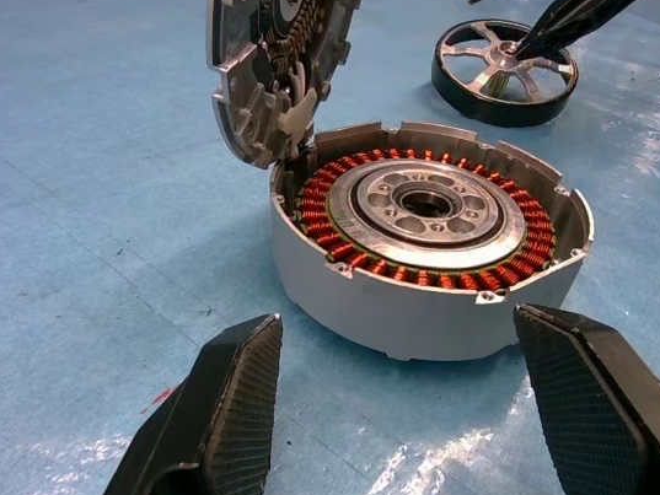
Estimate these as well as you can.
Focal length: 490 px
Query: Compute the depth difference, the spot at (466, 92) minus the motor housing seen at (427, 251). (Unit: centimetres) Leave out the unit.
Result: 13.1
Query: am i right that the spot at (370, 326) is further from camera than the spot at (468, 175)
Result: Nope
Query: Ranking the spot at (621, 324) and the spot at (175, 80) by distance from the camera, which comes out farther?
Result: spot at (175, 80)
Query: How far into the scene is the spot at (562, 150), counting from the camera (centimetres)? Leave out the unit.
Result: 24.3
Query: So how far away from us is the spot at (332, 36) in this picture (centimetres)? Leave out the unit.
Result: 15.2
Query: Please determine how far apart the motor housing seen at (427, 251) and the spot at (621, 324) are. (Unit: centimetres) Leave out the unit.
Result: 7.3
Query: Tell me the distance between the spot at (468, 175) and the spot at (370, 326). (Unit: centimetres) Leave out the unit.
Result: 7.2
